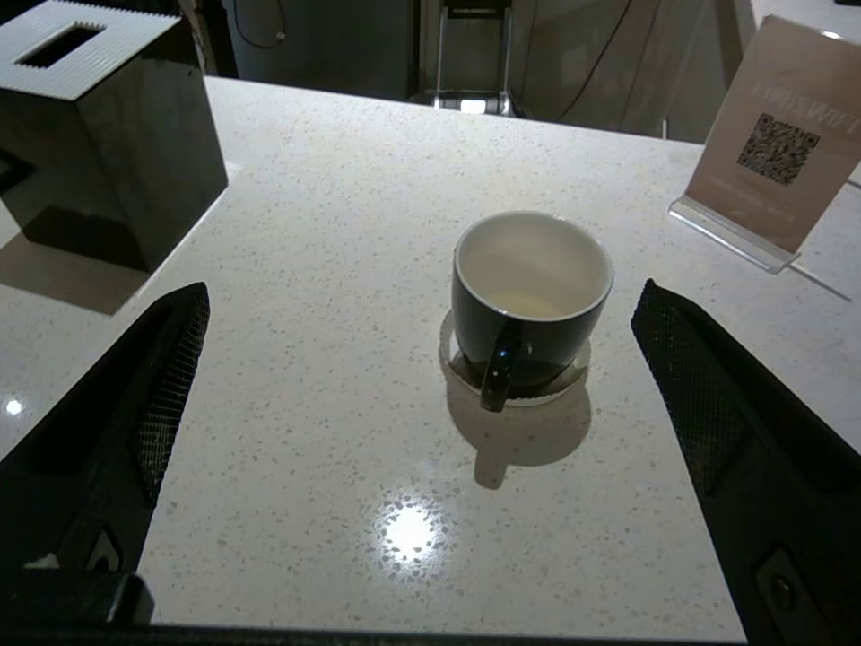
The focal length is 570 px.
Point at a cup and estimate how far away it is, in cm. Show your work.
Pixel: (533, 276)
Opposite edges: (500, 213), (560, 372)
Apparent span = sqrt((560 - 500)^2 + (372 - 213)^2) = 170 px
Real span: about 10.4 cm
Depth = focal length * real span / apparent span = 570 * 10.4 / 170 = 34.9 cm
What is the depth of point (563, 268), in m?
0.346
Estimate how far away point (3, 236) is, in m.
0.514
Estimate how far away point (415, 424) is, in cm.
37.2
